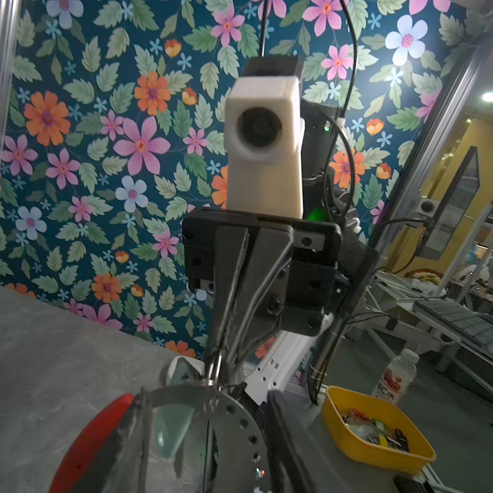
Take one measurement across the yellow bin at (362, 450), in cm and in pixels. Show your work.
Actual size ≈ 25.7 cm
Edge pixels: (323, 417), (432, 448)
Size in pixels = √((432 - 323)² + (448 - 417)²) = 113 px
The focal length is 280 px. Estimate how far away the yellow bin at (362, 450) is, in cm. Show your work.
Depth = focal length × actual size / size in pixels = 280 × 25.7 / 113 = 63.7 cm
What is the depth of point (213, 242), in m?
0.189
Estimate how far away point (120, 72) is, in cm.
66.5
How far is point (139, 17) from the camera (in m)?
0.633
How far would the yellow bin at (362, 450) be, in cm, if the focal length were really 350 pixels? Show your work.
Depth = focal length × actual size / size in pixels = 350 × 25.7 / 113 = 79.6 cm
